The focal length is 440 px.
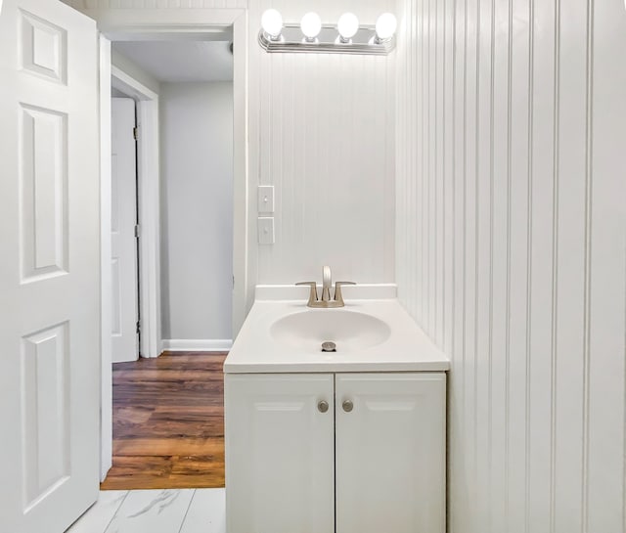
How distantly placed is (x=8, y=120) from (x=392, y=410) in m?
1.41

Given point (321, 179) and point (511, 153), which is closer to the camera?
point (511, 153)

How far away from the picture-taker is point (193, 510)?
171 centimetres

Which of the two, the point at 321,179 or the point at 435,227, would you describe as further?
the point at 321,179

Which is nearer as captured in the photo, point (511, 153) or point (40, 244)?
point (511, 153)

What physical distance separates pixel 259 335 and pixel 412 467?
58 cm

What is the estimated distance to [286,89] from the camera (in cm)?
184

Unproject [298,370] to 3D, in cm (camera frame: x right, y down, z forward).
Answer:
(-4, 27, 115)

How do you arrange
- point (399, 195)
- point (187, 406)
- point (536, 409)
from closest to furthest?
1. point (536, 409)
2. point (399, 195)
3. point (187, 406)

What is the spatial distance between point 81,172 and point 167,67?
1.87 meters

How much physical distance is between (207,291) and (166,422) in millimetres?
1360

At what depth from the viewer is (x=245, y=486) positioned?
1.14m

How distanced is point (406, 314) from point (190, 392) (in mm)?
1789

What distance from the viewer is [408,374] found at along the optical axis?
1164 mm

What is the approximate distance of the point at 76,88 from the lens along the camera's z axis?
162 cm

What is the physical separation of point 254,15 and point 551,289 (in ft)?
5.52

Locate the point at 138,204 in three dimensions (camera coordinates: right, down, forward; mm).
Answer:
(-1360, -480, 3461)

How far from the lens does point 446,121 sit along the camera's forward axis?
3.75ft

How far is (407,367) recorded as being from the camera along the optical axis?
1.16m

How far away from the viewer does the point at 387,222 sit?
1.89 metres

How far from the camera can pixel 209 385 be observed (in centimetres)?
298

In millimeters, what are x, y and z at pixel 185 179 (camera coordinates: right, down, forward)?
(-1029, -702, 3582)

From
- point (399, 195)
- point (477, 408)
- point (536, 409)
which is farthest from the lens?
point (399, 195)
